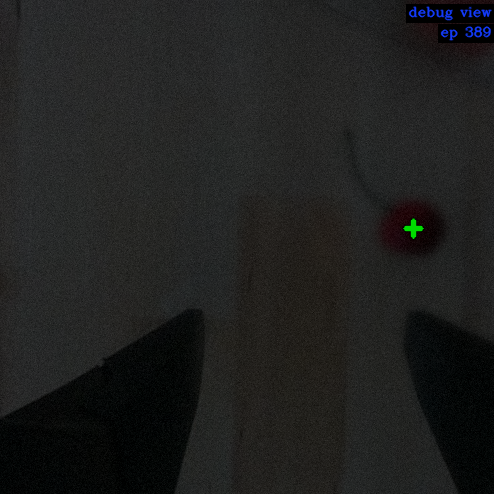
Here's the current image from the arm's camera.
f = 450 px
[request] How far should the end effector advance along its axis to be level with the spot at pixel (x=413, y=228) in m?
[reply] 0.054 m.
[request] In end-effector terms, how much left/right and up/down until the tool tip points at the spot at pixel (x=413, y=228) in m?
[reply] Right: 0.042 m, up: 0.009 m.
